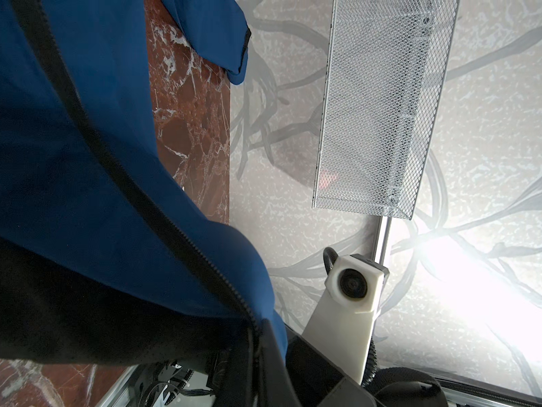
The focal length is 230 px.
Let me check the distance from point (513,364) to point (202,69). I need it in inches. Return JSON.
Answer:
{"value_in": 36.0}
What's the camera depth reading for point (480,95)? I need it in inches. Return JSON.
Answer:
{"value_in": 19.2}
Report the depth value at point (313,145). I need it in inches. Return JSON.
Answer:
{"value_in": 22.2}
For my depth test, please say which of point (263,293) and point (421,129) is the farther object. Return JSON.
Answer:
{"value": "point (421,129)"}
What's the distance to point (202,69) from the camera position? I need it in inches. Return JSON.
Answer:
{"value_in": 14.4}
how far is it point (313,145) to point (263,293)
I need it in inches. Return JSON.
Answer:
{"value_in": 19.9}
